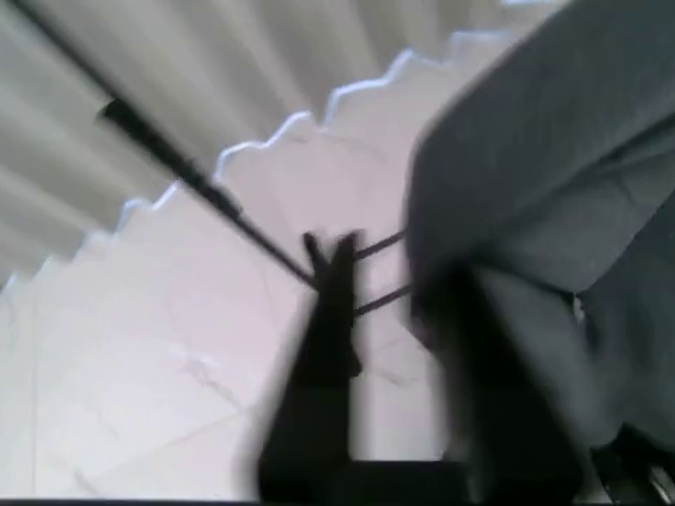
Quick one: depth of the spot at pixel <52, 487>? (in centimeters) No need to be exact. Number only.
121
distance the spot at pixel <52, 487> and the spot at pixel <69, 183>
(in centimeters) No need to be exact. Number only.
84
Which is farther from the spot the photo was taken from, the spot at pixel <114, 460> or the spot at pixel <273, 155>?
spot at pixel <273, 155>
